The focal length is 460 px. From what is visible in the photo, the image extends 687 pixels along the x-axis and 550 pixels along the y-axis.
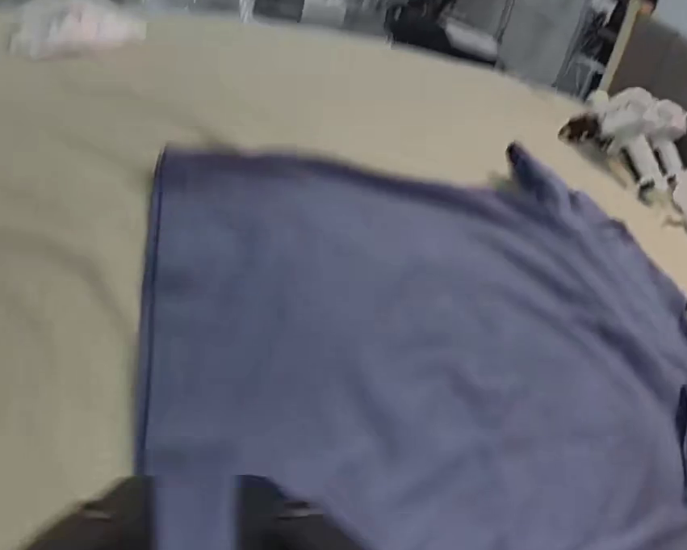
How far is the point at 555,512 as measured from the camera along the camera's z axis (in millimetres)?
274

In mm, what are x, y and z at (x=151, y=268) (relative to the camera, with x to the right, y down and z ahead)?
(-135, -5, 304)

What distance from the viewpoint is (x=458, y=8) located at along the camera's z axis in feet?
12.825

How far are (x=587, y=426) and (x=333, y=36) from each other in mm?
912

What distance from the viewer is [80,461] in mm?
195

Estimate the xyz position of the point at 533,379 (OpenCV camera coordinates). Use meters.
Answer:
(0.157, 0.081, 0.353)

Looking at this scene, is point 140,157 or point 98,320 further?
point 140,157

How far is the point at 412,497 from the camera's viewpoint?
9.78 inches

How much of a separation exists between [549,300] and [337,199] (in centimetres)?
23.4

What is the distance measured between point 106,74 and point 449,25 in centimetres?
251.0

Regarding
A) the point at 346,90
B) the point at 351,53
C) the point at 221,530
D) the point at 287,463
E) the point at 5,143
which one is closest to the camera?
the point at 221,530

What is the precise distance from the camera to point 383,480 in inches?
9.85

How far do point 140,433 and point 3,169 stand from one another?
29.9cm

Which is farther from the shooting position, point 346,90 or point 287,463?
point 346,90

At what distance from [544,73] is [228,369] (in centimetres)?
328.1

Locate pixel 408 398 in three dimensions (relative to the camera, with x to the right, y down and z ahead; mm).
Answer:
(46, 80, 298)

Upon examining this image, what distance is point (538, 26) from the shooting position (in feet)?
9.368

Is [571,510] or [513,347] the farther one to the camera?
[513,347]

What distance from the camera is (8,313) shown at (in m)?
0.235

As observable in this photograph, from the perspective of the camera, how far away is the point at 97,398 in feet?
0.731

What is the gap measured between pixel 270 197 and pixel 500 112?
64.6 cm

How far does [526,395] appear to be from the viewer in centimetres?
34.0

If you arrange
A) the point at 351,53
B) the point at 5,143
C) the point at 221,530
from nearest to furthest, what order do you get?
1. the point at 221,530
2. the point at 5,143
3. the point at 351,53
